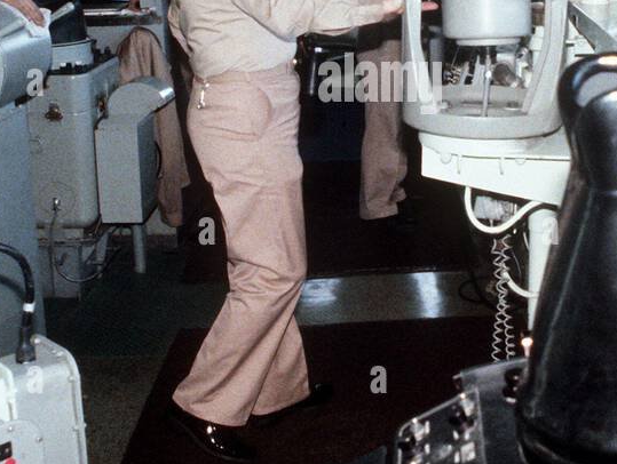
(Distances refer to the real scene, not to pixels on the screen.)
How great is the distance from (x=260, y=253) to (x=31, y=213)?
40.9 inches

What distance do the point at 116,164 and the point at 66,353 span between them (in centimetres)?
217

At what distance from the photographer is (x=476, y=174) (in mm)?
2332

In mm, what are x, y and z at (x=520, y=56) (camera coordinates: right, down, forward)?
(656, -543, 2794)

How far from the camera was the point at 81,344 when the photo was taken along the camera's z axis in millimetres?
3779

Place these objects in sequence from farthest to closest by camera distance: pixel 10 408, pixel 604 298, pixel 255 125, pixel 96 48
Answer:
pixel 96 48
pixel 255 125
pixel 10 408
pixel 604 298

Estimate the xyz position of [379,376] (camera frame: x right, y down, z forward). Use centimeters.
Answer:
(26, 51, 338)

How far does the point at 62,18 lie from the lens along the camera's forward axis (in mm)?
4018

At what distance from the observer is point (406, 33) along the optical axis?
2386 mm

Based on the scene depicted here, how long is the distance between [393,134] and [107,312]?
1692 millimetres

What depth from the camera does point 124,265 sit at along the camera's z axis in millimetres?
4591

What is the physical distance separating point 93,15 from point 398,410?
2.59 meters

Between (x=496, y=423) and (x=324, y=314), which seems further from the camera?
(x=324, y=314)

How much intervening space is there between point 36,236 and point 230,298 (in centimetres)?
121

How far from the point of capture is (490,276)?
13.9ft

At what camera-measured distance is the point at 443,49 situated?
9.36 ft

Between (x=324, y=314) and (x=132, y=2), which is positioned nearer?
(x=324, y=314)

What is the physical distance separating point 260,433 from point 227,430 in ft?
0.47

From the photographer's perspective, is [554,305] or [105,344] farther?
[105,344]

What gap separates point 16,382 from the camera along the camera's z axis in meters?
1.82

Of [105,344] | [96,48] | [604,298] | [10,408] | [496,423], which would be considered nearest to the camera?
[604,298]

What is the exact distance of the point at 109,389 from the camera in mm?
3426

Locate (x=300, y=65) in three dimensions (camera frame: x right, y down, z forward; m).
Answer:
(-0.05, -1.17, 6.46)
